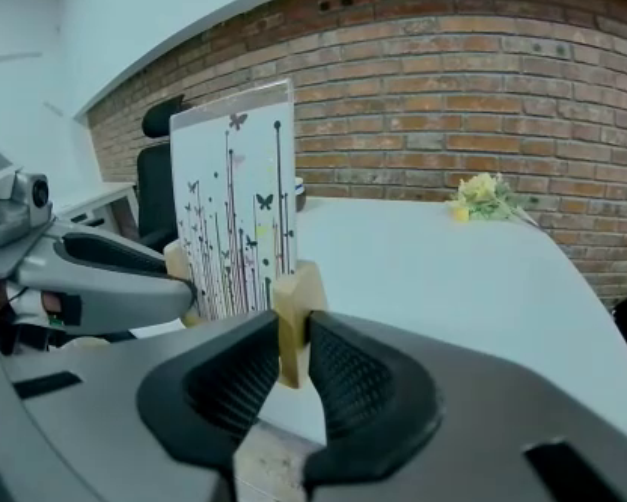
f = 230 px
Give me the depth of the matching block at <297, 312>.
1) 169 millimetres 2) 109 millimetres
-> 2
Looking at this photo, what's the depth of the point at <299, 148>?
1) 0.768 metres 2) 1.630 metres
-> 1
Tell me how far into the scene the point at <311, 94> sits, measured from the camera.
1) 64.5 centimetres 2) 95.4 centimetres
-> 1
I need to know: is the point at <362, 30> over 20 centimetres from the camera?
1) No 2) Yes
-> 2
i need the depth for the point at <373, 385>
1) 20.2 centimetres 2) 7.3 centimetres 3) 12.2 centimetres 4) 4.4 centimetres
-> 2
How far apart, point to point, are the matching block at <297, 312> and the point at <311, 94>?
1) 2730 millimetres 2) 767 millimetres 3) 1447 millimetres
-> 2
